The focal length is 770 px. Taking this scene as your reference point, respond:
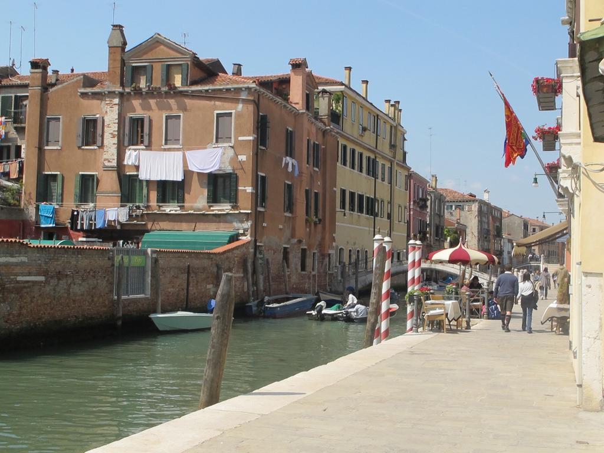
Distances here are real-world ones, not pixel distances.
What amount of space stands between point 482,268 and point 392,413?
57.3 metres

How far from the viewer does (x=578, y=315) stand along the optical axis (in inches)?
309

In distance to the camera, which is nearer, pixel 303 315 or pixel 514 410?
pixel 514 410

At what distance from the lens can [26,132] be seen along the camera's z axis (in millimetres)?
32719

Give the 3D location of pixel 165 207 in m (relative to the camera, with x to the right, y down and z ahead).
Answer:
(-5.51, -0.75, 31.16)

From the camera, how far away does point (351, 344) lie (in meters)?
21.4

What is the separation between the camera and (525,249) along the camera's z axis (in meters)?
18.0

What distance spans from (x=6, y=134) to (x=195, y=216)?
435 inches

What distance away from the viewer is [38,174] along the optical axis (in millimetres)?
32625

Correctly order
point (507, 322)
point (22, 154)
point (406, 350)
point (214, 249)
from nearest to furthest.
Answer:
point (406, 350) → point (507, 322) → point (214, 249) → point (22, 154)

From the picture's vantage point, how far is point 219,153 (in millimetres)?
30500

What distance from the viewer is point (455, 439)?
6.00 meters

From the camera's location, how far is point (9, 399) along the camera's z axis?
11625 millimetres

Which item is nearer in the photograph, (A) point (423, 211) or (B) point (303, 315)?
(B) point (303, 315)

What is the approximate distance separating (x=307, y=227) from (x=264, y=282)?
221 inches

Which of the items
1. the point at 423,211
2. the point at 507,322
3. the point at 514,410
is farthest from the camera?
the point at 423,211

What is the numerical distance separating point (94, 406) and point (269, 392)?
4143mm

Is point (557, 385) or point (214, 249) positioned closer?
point (557, 385)

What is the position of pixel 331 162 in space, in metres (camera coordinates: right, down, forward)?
(1.51, -3.30, 39.81)

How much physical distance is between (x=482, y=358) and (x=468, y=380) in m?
2.40

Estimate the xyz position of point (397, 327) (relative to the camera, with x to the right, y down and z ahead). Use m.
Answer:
(3.34, 3.52, 26.88)

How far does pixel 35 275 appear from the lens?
18250 millimetres

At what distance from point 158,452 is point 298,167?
99.0ft
